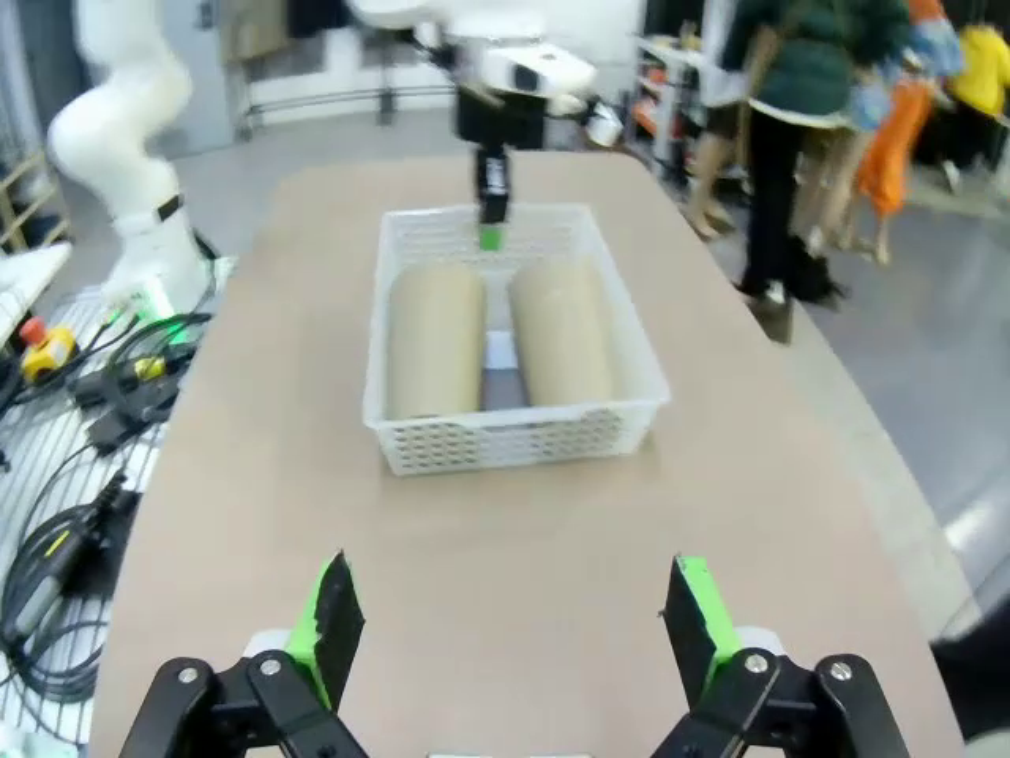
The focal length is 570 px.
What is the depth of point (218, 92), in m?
3.08
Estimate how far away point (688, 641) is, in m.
0.11
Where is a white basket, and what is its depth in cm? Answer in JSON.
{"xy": [591, 430], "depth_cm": 40.4}
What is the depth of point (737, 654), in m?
0.09
